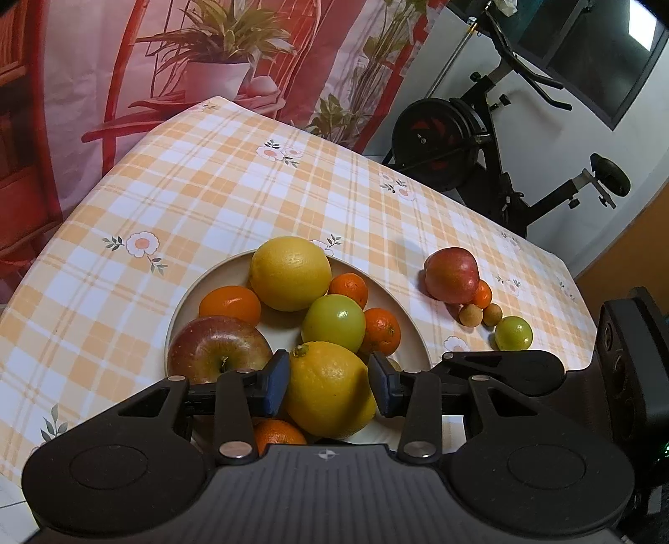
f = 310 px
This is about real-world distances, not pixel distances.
Q1. need distance the spot at pixel (384, 188) to the spot at pixel (231, 285)
No need to be exact. Answer in a sentence.
A1. Taking depth into account, the spot at pixel (384, 188) and the spot at pixel (231, 285) are 31 cm apart.

Q2. Give me the depth of the spot at pixel (141, 119). No need to be exact. Answer in a sentence.
A2. In this image, the depth of the spot at pixel (141, 119) is roughly 41 cm.

Q3. How much is the distance from the spot at pixel (86, 404) to the spot at pixel (230, 229)? No need to be exact. Answer in a sentence.
A3. Going straight from the spot at pixel (86, 404) to the spot at pixel (230, 229) covers 20 cm.

Q4. Estimate depth: the spot at pixel (86, 404). No need to be exact. Answer in a sentence.
A4. The camera sees the spot at pixel (86, 404) at a depth of 14 cm.

Q5. From where this photo was taken, how far away is the spot at pixel (96, 175)? No need to be exact. Answer in a sentence.
A5. Looking through the camera, the spot at pixel (96, 175) is about 40 cm away.

